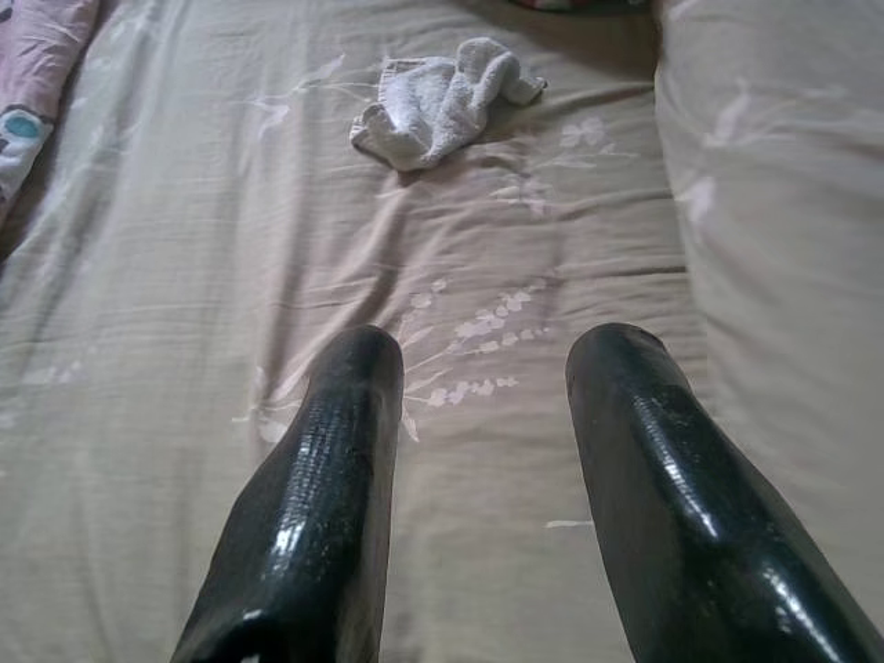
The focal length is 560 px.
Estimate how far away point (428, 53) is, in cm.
63.0
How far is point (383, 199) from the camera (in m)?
0.532
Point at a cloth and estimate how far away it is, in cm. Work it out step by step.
Pixel: (444, 98)
Edge pixels: (357, 149), (507, 49)
Span in the image = √((507 - 357)² + (149 - 49)²) = 180 px
Real span ≈ 18.3 cm
Depth = focal length · real span / span in the image = 560 · 18.3 / 180 = 56.9 cm
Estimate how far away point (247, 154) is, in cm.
59.0
